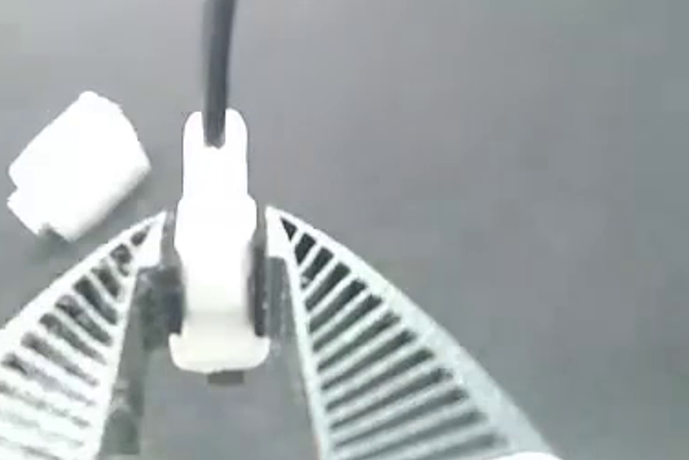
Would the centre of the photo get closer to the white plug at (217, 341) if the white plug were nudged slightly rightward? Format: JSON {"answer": "yes"}
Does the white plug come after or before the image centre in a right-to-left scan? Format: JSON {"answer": "after"}
